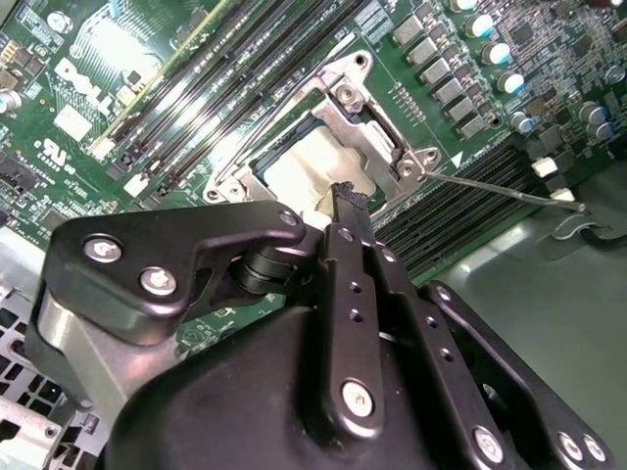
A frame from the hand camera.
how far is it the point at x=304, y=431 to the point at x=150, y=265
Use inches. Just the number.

1.6

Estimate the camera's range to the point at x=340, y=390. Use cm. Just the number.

6.3

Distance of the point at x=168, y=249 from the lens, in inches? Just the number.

3.1

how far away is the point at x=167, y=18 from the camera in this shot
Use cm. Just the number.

15.4

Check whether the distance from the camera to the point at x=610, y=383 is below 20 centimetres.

yes

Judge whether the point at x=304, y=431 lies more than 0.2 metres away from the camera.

no

